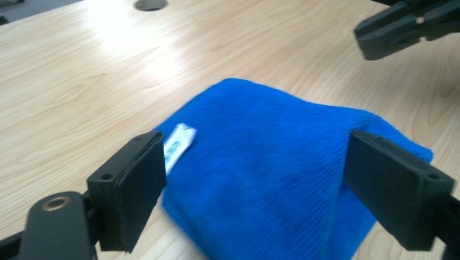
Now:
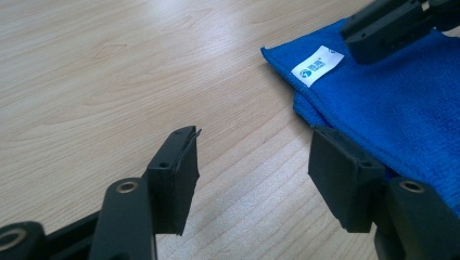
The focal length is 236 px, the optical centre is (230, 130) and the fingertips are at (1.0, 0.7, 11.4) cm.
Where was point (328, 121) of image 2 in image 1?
[185, 212]
